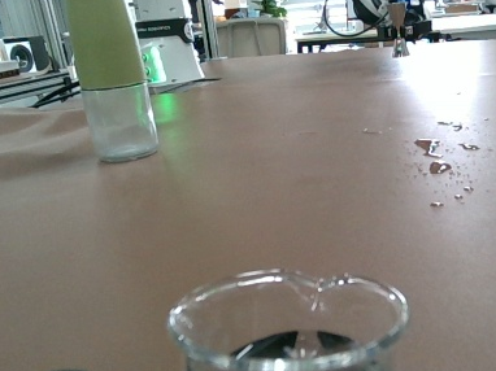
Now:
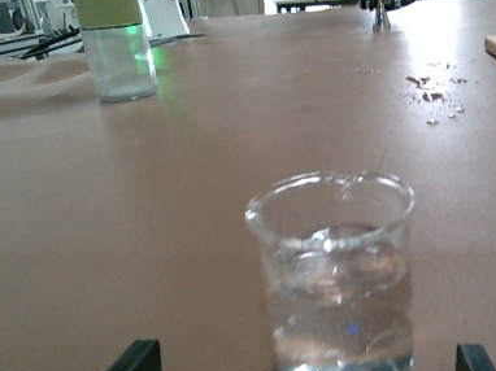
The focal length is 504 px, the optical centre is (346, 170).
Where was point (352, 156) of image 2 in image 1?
[345, 249]
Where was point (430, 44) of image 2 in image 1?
[444, 98]
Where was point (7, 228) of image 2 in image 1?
out of view
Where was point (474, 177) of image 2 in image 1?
[476, 287]
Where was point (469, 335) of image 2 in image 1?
out of view
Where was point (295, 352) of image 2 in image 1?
out of view
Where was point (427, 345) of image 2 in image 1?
out of view
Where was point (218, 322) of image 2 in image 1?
out of view
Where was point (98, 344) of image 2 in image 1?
out of view
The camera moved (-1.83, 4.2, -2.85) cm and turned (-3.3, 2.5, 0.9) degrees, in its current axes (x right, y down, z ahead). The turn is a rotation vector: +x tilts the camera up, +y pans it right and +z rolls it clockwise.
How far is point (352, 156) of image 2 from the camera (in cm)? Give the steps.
In image 1: (345, 249)
Lens distortion: small
With the camera's turn undone = (345, 249) rotated by (3.3, -2.5, -0.9) degrees = (324, 220)
Disparity in y = 220 - 156 = 64 px
Pixels from centre = 220 - 170 = 50 px
Depth = (focal length * move down - pixels from centre * move ahead) / disparity = (504 * 4.2 - 50 * (-2.85)) / 64 = (2116.8 - (-142.5)) / 64 = 2259.3 / 64 = 35.3 cm
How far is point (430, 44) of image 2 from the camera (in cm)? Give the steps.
In image 1: (444, 98)
Lens distortion: small
With the camera's turn undone = (444, 98) rotated by (3.3, -2.5, -0.9) degrees = (421, 67)
Disparity in y = 67 - 44 = 23 px
Pixels from centre = 67 - 170 = -103 px
Depth = (focal length * move down - pixels from centre * move ahead) / disparity = (504 * 4.2 - (-103) * (-2.85)) / 23 = (2116.8 - 293.55) / 23 = 1823.25 / 23 = 79.3 cm
